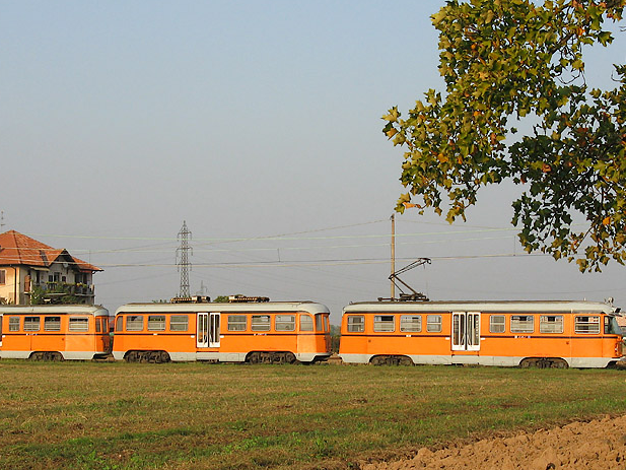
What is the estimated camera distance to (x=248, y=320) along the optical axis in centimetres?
4117

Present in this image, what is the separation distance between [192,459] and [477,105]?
6.57m

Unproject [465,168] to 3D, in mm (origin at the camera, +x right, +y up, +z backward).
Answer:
(1699, 747, -10262)

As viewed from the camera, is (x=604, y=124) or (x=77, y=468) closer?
(x=604, y=124)

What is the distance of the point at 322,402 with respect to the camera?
21.6 metres

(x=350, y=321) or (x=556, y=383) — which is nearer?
(x=556, y=383)

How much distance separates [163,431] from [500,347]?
23.9m

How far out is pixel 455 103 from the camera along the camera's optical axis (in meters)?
10.0

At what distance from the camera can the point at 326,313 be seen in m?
41.6

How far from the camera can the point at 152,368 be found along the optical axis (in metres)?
37.2

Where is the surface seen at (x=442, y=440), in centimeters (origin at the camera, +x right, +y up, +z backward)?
(216, -341, -1538)

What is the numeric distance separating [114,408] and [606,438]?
10.3 metres

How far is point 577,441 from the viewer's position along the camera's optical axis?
1479cm

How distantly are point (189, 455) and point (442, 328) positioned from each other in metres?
26.0

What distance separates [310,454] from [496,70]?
21.7ft

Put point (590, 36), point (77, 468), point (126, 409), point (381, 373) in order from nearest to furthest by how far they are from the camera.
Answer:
point (590, 36) < point (77, 468) < point (126, 409) < point (381, 373)

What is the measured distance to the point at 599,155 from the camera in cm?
1044

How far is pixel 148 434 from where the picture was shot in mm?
15592

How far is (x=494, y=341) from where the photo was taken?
37607 mm

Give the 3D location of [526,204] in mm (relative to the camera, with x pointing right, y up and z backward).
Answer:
(2459, 351, -10596)

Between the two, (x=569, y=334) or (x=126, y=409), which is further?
(x=569, y=334)

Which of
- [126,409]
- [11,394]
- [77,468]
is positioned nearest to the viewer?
[77,468]

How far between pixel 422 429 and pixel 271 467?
471 cm
